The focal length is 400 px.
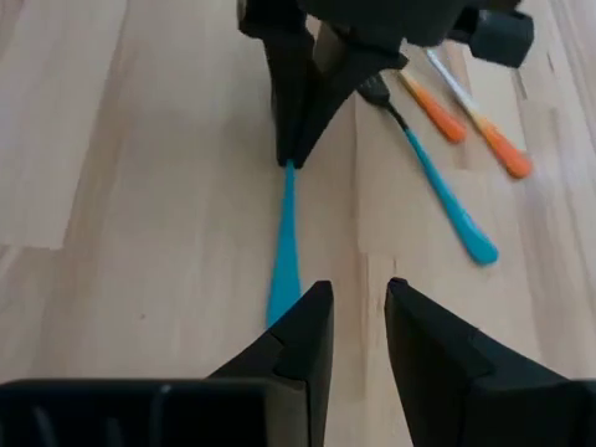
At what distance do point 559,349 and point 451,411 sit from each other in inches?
8.20

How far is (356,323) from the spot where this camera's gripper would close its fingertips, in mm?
98

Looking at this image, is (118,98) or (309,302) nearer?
(309,302)

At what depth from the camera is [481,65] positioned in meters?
0.30

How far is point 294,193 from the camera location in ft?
0.71

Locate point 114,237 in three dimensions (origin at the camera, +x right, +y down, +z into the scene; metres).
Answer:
(-0.082, 0.006, 0.186)

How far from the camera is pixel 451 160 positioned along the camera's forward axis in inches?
10.13

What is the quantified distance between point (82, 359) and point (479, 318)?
19.6cm

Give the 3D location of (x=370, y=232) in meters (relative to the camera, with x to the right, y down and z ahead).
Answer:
(0.040, 0.005, 0.221)

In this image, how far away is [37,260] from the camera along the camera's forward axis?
0.572ft

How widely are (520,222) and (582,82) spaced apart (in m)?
0.18

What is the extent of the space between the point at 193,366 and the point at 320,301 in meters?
0.11

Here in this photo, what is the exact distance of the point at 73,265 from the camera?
0.18 meters

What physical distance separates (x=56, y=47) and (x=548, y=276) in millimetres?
309

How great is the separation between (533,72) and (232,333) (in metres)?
0.31

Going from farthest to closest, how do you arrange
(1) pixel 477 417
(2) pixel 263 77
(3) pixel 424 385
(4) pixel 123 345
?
(2) pixel 263 77 > (4) pixel 123 345 > (3) pixel 424 385 > (1) pixel 477 417

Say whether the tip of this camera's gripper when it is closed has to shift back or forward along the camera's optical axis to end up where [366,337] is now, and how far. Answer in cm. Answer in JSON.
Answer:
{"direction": "forward", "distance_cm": 9.1}

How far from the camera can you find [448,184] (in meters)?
0.25

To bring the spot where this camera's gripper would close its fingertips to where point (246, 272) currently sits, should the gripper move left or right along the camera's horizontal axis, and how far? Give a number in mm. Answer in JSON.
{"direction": "left", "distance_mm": 42}

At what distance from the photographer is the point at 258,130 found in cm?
22.7

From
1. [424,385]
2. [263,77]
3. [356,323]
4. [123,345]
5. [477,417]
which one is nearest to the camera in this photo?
[477,417]

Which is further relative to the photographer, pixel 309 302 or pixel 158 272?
pixel 158 272

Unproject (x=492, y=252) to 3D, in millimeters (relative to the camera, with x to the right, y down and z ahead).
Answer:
(117, 18, 234)

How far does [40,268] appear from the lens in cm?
17.4

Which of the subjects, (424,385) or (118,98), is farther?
(118,98)

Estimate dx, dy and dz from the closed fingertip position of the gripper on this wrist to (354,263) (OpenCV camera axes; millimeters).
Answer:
(12, 2, 104)

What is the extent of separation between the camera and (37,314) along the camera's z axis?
0.548ft
